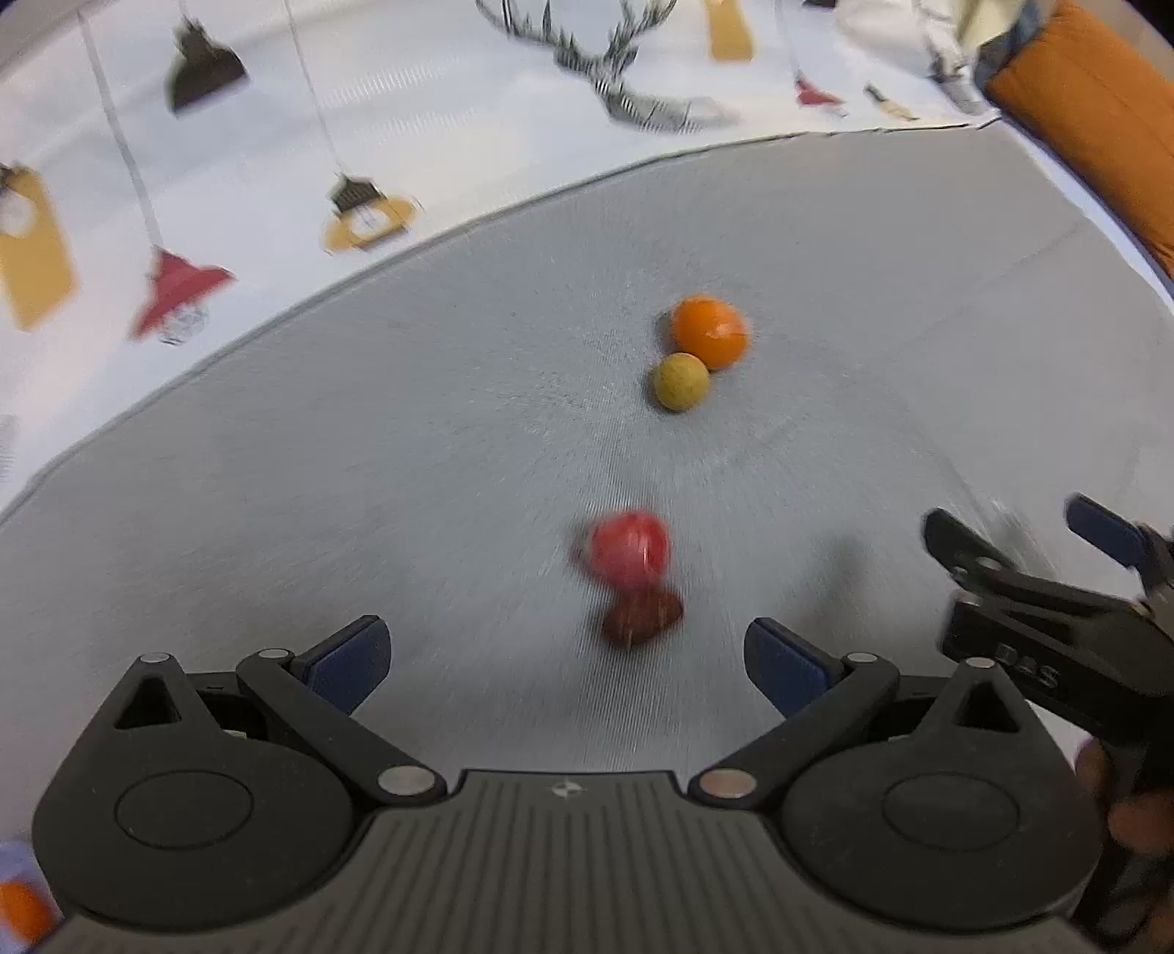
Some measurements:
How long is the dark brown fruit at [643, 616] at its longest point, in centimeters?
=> 3.1 centimeters
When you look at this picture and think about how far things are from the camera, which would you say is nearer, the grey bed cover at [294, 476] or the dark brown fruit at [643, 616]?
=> the dark brown fruit
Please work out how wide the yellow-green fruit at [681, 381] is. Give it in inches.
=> 1.0 inches
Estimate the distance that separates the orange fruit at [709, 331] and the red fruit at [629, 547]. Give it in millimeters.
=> 113 millimeters
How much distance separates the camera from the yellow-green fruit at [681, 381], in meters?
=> 0.236 meters
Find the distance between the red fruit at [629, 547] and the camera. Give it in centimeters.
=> 19.2 centimeters
